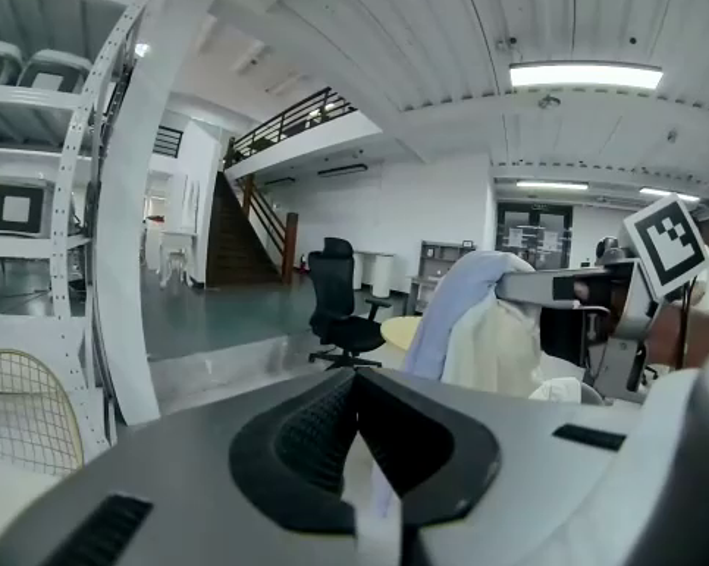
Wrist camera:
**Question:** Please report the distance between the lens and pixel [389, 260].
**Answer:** About 3.59 m

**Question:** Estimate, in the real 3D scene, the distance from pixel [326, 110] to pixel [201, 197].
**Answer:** About 2.66 m

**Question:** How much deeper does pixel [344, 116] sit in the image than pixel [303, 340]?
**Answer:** About 0.82 m

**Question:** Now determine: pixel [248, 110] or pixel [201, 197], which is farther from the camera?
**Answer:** Pixel [248, 110]

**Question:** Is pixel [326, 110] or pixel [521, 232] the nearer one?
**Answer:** Pixel [326, 110]

